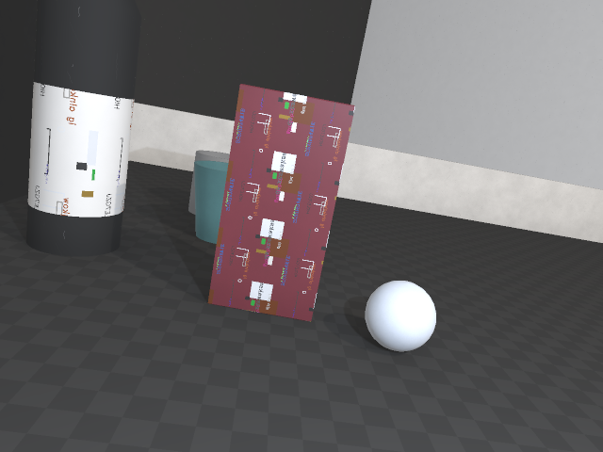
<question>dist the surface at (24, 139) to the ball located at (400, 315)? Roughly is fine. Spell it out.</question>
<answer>eighty-seven inches</answer>
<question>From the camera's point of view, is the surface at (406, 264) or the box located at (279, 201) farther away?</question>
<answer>the surface at (406, 264)</answer>
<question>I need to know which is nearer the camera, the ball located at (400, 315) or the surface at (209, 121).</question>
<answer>the ball located at (400, 315)</answer>
